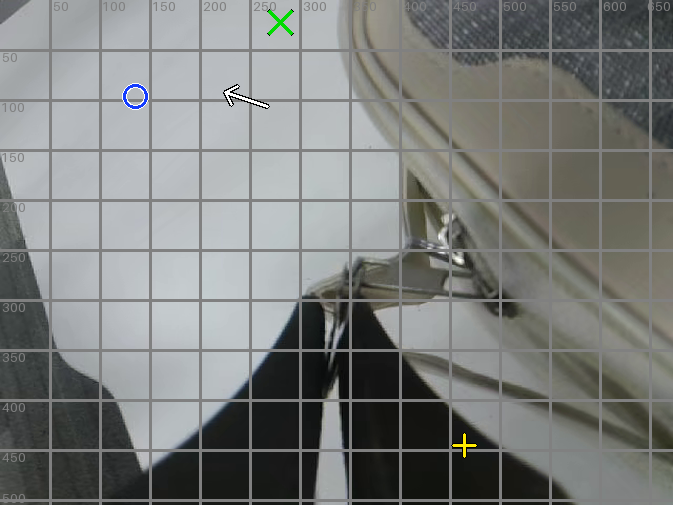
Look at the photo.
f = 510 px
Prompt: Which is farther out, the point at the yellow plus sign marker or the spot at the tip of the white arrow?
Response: the spot at the tip of the white arrow

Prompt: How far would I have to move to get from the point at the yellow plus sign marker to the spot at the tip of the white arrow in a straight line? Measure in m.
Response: 0.280 metres

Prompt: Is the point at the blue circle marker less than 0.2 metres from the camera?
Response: nope

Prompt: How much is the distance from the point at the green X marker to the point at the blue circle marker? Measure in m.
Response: 0.108 metres

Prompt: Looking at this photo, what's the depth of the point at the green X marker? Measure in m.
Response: 0.313 metres

